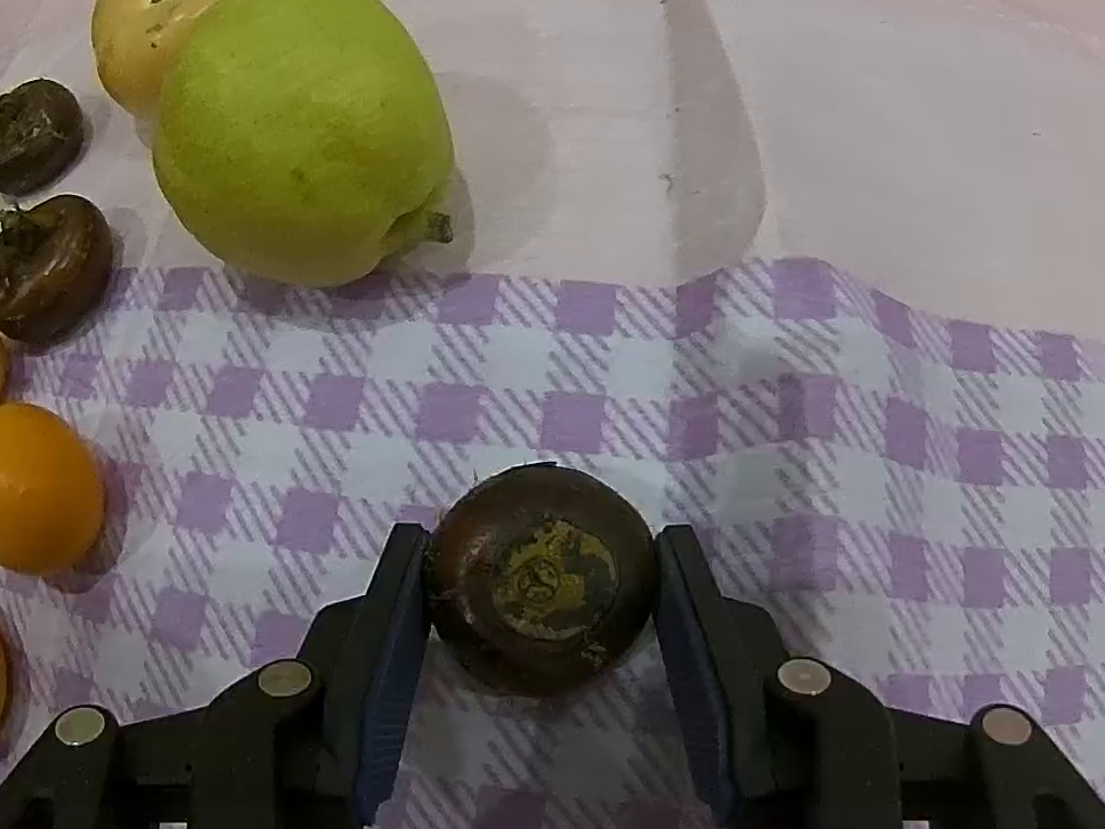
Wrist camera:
Perspective aside, which is smaller, the dark brown fruit located at (542, 571) or the green fruit located at (301, 135)? the dark brown fruit
Taking the green fruit located at (301, 135) as the starting point, is the dark brown fruit located at (542, 571) up or down in the frame? down
Which way along the image's horizontal axis does the green fruit located at (301, 135) need to go to meet the dark brown fruit located at (542, 571)? Reply with left or right. right
